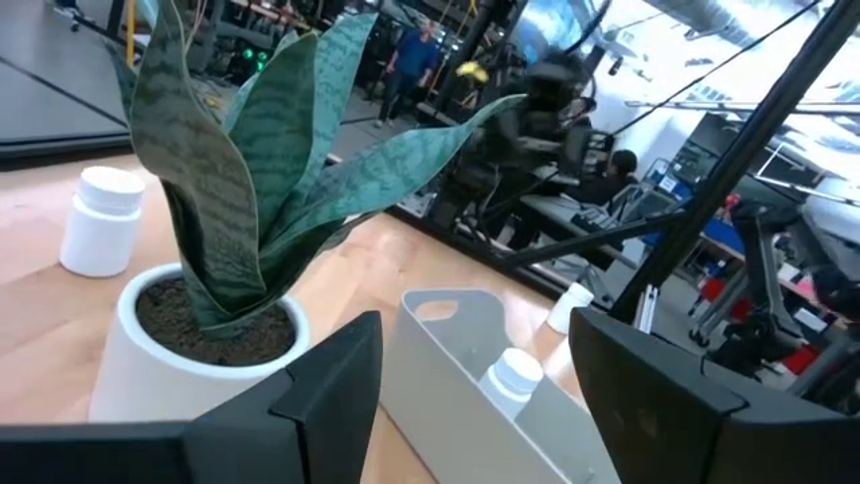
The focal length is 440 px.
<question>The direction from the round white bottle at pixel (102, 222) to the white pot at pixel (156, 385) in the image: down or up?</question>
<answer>down</answer>
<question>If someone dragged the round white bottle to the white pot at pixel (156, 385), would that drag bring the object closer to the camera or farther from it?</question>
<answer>closer</answer>
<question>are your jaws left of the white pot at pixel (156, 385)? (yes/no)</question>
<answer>No.</answer>
